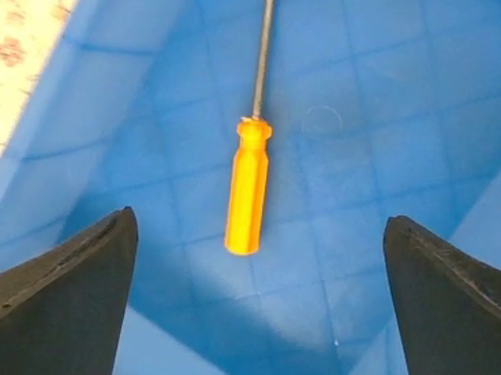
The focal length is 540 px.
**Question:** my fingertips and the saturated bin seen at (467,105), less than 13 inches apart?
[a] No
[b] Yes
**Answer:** [b]

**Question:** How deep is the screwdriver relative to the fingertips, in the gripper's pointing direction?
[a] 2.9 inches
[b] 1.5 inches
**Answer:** [a]

